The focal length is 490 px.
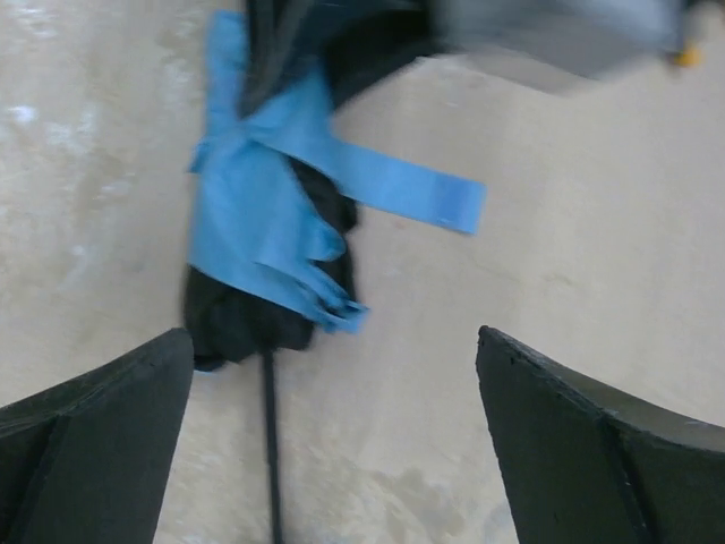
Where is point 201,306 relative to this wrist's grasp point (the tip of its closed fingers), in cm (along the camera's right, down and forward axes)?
(-6.2, -1.3, 6.4)

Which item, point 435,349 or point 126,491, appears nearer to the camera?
point 126,491

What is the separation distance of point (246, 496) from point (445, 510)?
0.417 feet

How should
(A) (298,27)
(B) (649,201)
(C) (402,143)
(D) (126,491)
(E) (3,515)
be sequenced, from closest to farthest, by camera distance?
(E) (3,515) < (D) (126,491) < (A) (298,27) < (C) (402,143) < (B) (649,201)

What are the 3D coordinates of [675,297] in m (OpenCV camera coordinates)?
(0.227, 0.019, 0.366)

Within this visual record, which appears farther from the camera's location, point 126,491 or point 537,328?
point 537,328

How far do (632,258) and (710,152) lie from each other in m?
0.106

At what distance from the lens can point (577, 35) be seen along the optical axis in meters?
0.093

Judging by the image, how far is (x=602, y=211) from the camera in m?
0.341

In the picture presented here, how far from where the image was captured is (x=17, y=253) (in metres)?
0.226

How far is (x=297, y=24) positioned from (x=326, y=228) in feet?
0.247

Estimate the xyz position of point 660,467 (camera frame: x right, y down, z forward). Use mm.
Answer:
(39, 26, 66)

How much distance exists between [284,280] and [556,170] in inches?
8.32

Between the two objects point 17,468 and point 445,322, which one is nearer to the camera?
point 17,468

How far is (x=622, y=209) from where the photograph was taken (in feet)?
1.137

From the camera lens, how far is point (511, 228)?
31.7 cm

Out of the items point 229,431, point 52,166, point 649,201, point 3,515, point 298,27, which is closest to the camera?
point 3,515

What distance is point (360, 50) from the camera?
19.5cm

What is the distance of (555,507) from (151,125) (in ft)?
0.782

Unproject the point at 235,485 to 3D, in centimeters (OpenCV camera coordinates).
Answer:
(-7.0, 11.8, 26.6)

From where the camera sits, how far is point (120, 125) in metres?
0.239

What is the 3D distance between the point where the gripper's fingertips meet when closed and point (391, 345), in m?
0.149

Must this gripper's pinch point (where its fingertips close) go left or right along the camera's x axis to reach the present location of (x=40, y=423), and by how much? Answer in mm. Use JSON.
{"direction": "left", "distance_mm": 44}

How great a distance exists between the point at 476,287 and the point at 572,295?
0.244 feet

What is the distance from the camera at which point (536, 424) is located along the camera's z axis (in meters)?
0.106

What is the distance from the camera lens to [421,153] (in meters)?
0.294

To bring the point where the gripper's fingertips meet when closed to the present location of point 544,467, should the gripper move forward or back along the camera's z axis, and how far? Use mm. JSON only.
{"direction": "back", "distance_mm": 46}
